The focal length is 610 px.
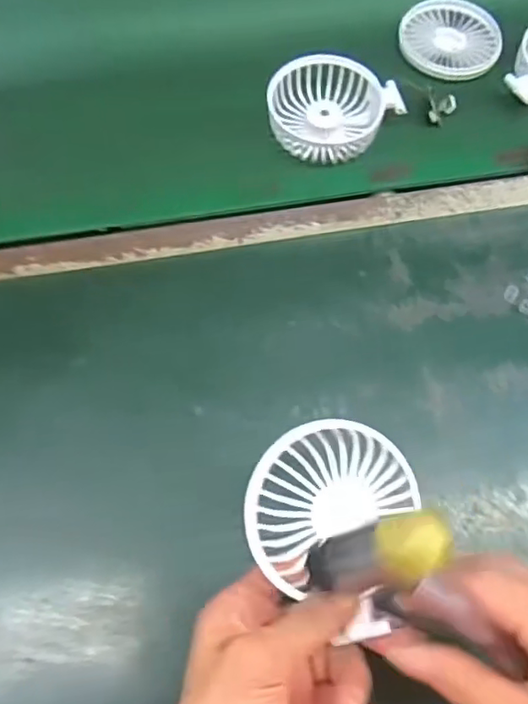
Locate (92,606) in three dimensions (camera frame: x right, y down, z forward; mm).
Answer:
(-98, 146, 356)

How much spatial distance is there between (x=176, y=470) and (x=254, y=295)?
0.127 m

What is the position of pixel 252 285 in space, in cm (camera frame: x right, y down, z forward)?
(-0.8, -4.6, 41.9)

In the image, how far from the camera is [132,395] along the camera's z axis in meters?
0.400

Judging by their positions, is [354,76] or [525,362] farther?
[354,76]

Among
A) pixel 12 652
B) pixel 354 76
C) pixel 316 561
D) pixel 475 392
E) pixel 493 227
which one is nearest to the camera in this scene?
pixel 316 561

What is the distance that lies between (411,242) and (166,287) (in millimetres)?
179

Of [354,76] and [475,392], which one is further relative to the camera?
[354,76]

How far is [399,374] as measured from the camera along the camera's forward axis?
39.7 cm

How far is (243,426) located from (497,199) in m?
0.262

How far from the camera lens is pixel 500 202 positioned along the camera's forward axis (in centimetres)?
45.9

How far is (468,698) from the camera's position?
0.787 feet

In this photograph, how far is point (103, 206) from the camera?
3.245ft

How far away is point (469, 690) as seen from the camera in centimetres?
24.1

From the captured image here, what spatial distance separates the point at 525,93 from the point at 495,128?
0.115 ft

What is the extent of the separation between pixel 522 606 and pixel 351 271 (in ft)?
0.839

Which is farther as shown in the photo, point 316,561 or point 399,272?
point 399,272

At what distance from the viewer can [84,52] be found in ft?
2.752

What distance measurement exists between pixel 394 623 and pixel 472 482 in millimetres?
126

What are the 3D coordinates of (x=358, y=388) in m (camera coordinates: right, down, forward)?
(0.062, 0.024, 0.395)

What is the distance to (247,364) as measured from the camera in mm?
406

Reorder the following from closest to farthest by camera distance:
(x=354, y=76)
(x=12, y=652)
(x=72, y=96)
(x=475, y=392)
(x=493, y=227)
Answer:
1. (x=12, y=652)
2. (x=475, y=392)
3. (x=493, y=227)
4. (x=354, y=76)
5. (x=72, y=96)

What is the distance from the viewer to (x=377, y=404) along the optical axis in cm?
39.1
